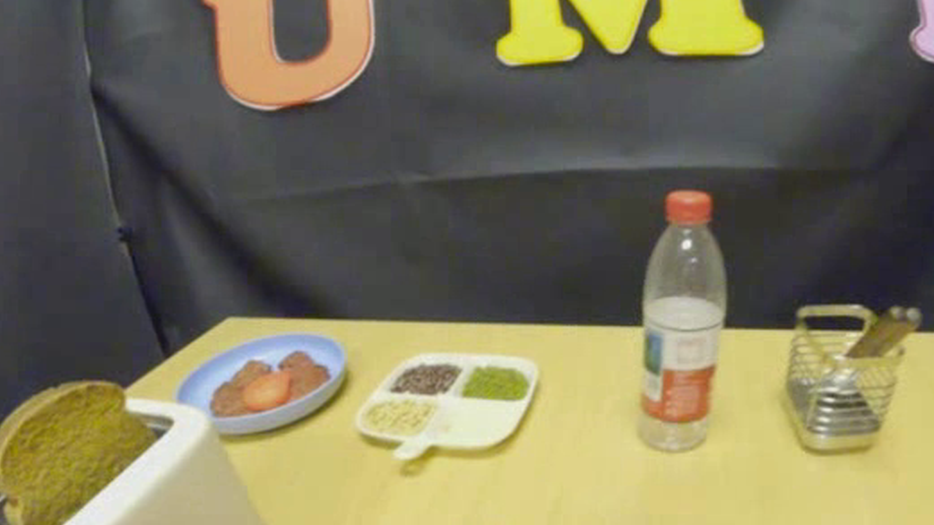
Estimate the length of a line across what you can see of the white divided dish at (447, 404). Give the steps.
True span ≈ 17.1 cm
Opposite edges: (361, 412), (535, 396)
Span in pixels = √((535 - 361)² + (412 - 396)²) = 175 px
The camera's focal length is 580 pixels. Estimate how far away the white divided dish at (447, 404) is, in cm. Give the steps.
Distance from the camera = focal length · true span / span in pixels = 580 · 17.1 / 175 = 56.7 cm
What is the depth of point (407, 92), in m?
0.751
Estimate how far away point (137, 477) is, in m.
0.232
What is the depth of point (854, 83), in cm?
58.7
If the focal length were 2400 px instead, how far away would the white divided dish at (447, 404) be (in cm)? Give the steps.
Distance from the camera = focal length · true span / span in pixels = 2400 · 17.1 / 175 = 234.5 cm
